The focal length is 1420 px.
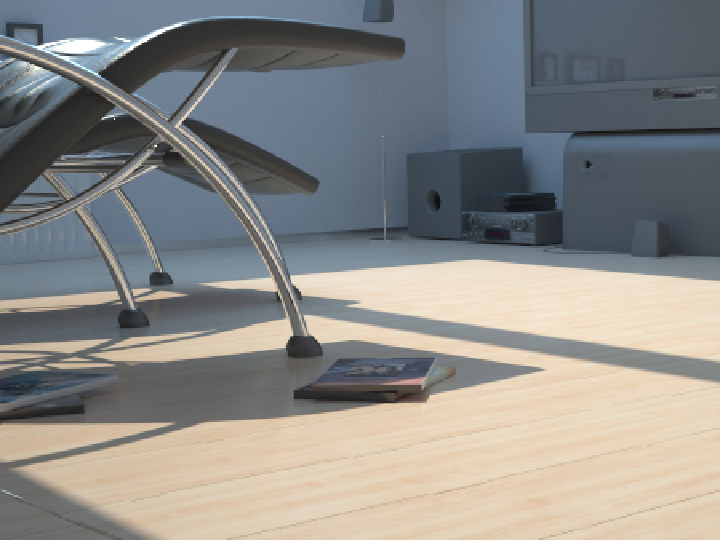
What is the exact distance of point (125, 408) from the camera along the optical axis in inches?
97.6

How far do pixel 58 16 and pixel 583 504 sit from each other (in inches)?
190

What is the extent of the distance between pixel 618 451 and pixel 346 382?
25.2 inches

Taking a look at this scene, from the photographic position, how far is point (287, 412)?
2377mm

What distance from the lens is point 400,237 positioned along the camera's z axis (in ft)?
23.0

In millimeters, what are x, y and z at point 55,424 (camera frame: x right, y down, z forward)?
(-484, 246, 2356)

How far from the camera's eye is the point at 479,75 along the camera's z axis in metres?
7.11

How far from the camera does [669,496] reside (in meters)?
1.72

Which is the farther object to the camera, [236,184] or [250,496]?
[236,184]

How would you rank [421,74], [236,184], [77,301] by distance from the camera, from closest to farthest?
[236,184] → [77,301] → [421,74]

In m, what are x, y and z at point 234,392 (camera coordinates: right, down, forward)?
(-0.22, 0.22, 2.60)

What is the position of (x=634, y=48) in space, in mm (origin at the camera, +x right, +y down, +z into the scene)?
(1098, -889, 5590)

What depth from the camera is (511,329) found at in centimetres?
334

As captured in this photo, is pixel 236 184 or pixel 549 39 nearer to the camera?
pixel 236 184

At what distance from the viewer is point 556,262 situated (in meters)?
5.23

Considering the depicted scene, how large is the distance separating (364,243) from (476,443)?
4529 millimetres

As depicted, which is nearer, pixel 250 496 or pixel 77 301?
pixel 250 496

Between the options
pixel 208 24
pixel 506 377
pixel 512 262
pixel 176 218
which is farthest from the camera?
pixel 176 218

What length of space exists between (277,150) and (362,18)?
822 mm

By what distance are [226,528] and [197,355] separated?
4.71 feet

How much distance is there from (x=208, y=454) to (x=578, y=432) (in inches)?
21.4

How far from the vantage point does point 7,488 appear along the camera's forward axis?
1.92 m

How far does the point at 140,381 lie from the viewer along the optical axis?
9.08 feet
